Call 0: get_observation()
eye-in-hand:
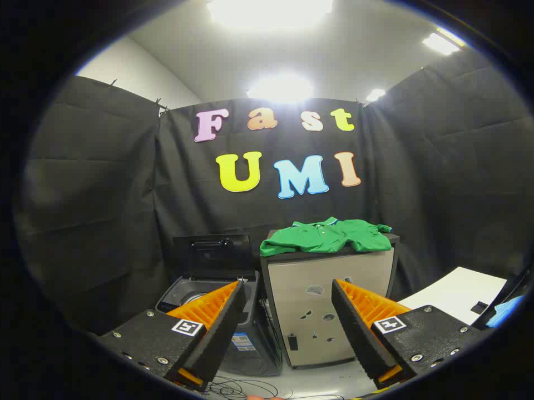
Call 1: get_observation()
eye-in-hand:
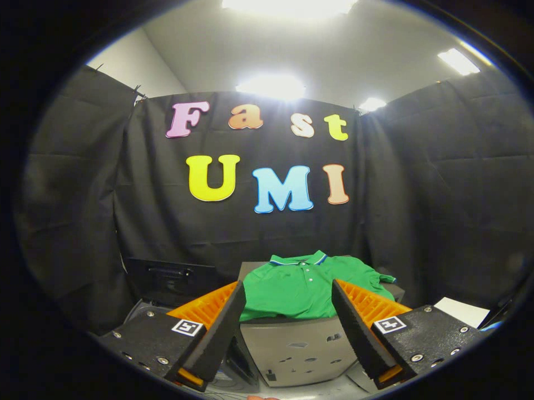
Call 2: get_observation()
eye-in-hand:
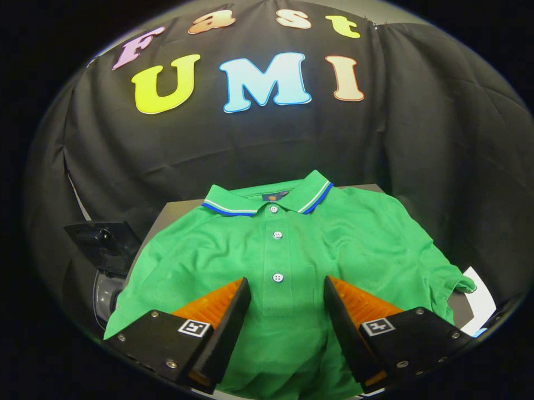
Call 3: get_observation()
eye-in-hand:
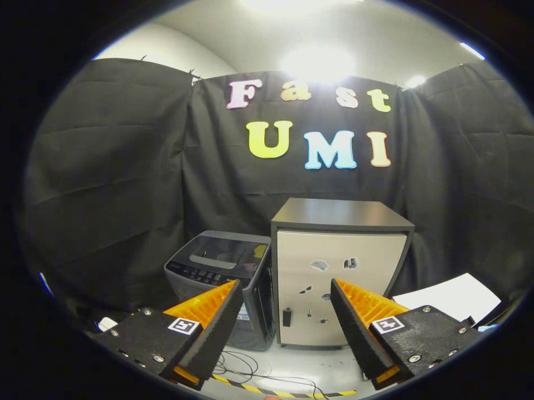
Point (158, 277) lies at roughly 0.93m from the camera.
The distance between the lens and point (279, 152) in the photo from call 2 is 0.74m.
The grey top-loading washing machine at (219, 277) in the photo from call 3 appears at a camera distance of 0.56m.
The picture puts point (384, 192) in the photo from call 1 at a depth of 1.00m.
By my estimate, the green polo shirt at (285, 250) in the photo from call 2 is 0.17m from the camera.
